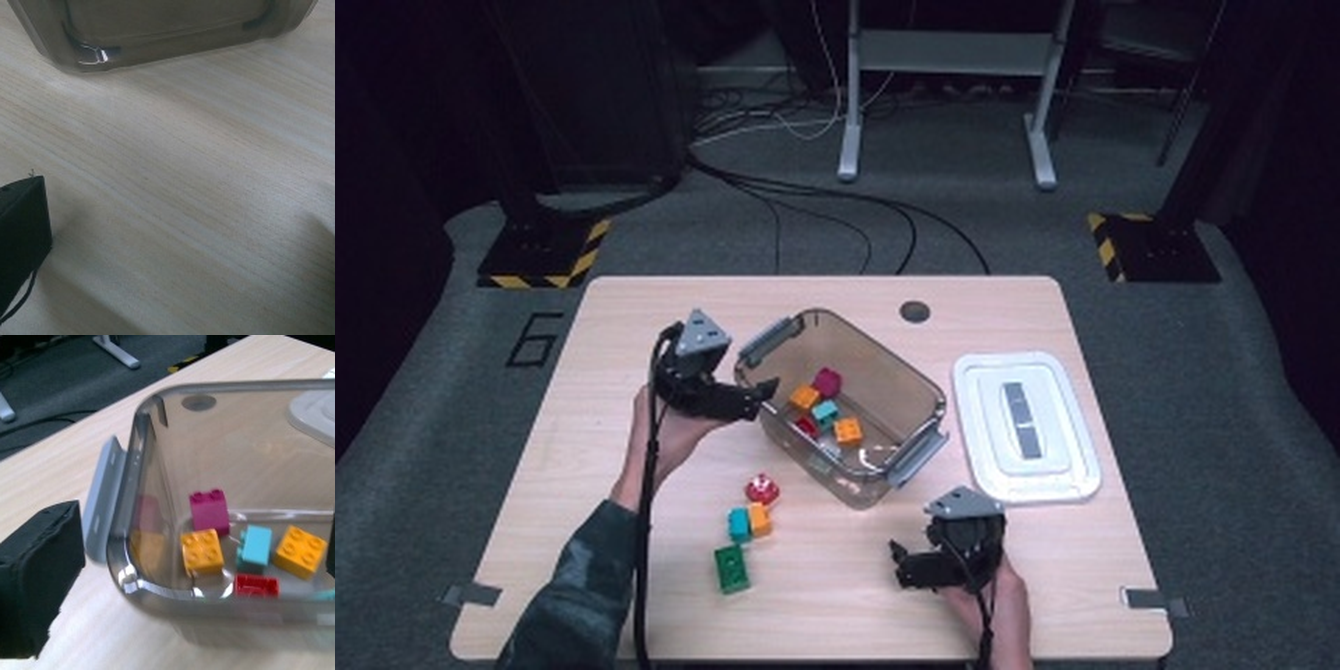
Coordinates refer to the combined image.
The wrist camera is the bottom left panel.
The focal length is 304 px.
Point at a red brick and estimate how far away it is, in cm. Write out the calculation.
Position in the image: (257, 585)
Endpoints: (235, 585), (278, 585)
Apparent size = 278 − 235 = 43 px
Physical size ≈ 3.2 cm
Distance = focal length × physical size ÷ apparent size = 304 × 3.2 ÷ 43 = 22.6 cm
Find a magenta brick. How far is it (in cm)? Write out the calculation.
Position in the image: (208, 508)
Endpoints: (193, 516), (227, 511)
Apparent size = √((227 − 193)² + (516 − 511)²) = 34 px
Physical size ≈ 3.1 cm
Distance = focal length × physical size ÷ apparent size = 304 × 3.1 ÷ 34 = 27.7 cm
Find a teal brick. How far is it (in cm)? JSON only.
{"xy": [256, 546], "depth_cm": 23.7}
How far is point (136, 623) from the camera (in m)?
0.242
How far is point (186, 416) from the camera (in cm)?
22.2
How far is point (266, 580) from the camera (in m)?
0.228
